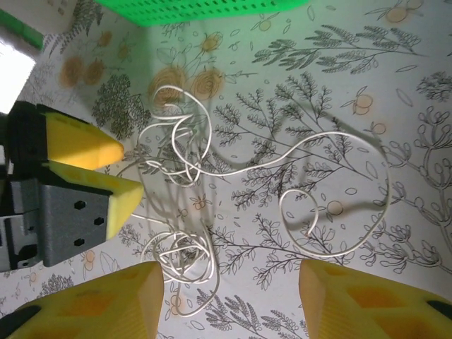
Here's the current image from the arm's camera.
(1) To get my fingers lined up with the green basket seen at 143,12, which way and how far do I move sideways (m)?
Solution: left: 0.071
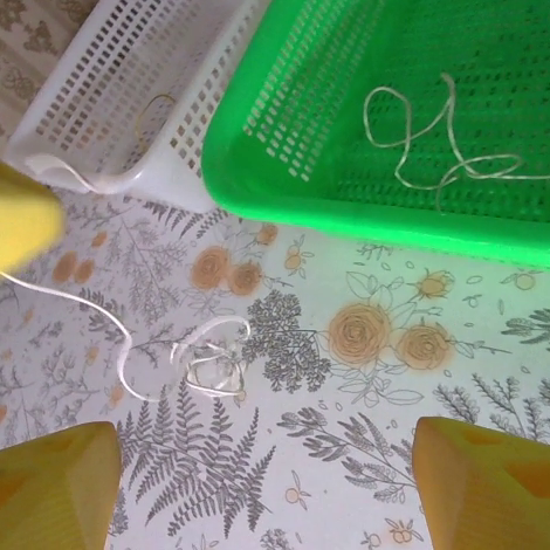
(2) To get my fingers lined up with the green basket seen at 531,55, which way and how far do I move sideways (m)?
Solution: right: 0.181
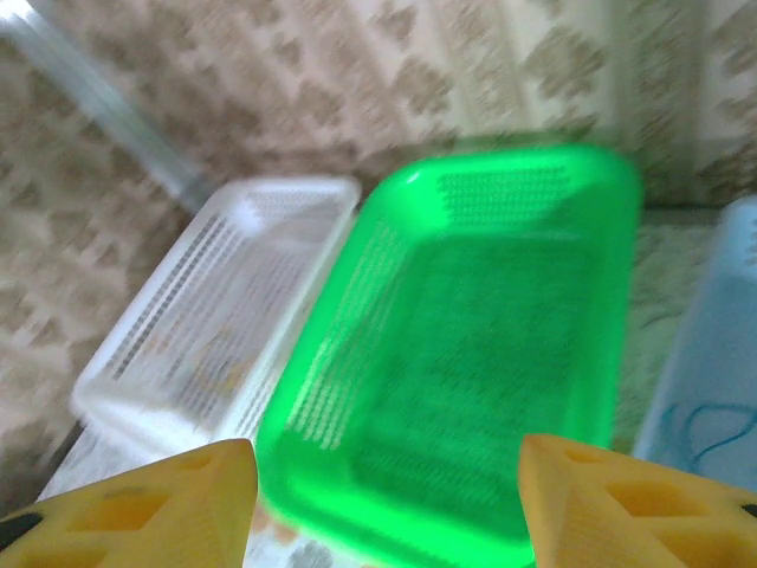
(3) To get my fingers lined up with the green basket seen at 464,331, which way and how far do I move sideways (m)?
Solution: right: 0.085
